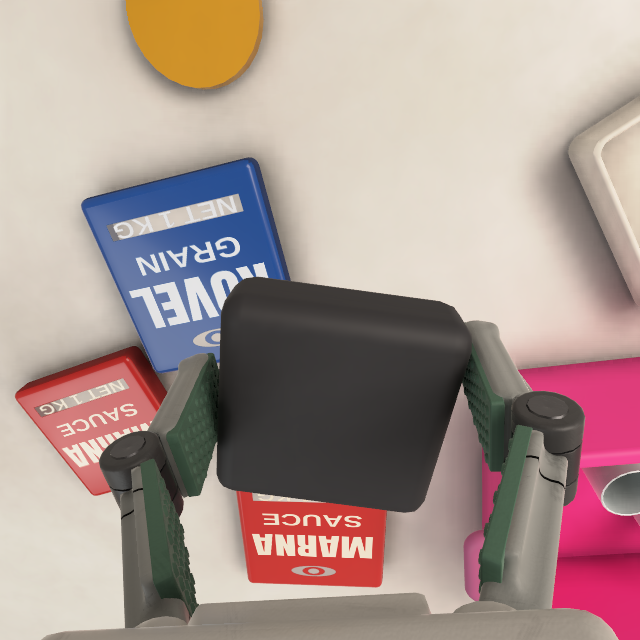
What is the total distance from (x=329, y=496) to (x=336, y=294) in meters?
0.074

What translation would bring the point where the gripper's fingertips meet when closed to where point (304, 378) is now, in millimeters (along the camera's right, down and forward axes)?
(-11, -2, -25)

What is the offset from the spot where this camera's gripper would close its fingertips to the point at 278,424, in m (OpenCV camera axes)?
(-0.020, 0.014, -0.017)

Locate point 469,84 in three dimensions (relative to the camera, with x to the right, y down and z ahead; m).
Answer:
(0.119, -0.188, 0.334)

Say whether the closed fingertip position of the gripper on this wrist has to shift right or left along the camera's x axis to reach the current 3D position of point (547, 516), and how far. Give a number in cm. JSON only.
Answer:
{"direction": "right", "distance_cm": 4.0}

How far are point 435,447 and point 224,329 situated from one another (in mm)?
80

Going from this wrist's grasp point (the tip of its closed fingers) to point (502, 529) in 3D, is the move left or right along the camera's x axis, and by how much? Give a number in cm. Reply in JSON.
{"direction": "right", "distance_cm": 2.7}

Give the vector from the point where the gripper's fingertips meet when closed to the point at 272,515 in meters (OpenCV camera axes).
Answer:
(-0.063, 0.214, 0.347)

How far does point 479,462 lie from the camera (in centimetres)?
49.3

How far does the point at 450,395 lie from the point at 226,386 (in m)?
0.072

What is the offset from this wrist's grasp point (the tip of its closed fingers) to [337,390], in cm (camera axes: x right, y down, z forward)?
(0.0, 0.2, -2.4)

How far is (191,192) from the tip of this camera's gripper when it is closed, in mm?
258

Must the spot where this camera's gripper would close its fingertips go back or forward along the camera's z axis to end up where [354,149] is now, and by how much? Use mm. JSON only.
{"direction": "forward", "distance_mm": 202}

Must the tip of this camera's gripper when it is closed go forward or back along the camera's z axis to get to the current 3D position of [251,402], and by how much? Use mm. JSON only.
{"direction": "back", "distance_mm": 20}

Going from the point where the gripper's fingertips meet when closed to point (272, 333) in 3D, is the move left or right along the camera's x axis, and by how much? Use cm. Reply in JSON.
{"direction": "left", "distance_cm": 2.0}

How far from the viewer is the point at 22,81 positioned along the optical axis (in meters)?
0.349

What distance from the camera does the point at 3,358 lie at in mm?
465

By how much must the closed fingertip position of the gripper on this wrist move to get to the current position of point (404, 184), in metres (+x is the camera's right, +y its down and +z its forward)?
(0.068, -0.139, 0.211)

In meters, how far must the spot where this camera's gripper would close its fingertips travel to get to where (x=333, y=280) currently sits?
0.258

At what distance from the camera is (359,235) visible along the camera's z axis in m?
0.389
